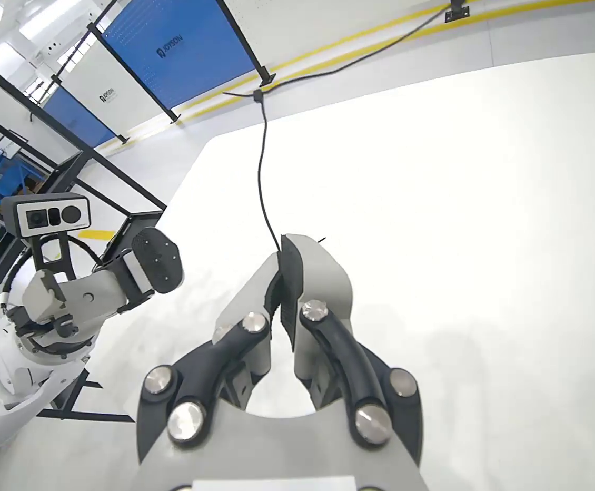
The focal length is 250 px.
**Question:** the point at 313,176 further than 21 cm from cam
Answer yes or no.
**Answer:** Yes.

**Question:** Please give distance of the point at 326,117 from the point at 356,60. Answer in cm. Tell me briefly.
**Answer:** The point at 326,117 and the point at 356,60 are 162.2 cm apart.

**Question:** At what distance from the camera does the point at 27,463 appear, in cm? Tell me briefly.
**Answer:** In camera coordinates, the point at 27,463 has a depth of 119.3 cm.

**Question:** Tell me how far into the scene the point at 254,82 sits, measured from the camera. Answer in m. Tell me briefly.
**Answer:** Measured from the camera, the point at 254,82 is 2.543 m away.

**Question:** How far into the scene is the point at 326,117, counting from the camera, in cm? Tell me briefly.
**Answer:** Looking through the camera, the point at 326,117 is about 49.3 cm away.

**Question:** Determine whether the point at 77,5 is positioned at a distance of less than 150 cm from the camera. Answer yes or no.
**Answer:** No.

